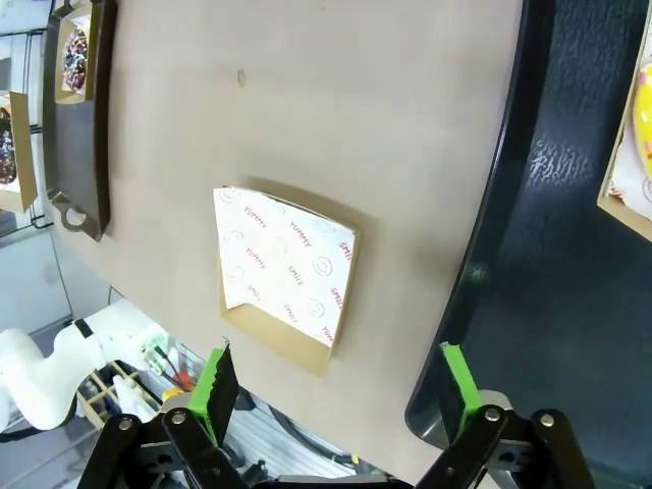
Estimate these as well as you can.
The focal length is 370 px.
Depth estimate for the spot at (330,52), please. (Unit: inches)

9.5

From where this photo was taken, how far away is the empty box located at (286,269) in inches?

12.9

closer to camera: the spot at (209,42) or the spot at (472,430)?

spot at (472,430)

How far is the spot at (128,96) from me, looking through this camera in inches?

15.2

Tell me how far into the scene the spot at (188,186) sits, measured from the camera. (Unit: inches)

14.4

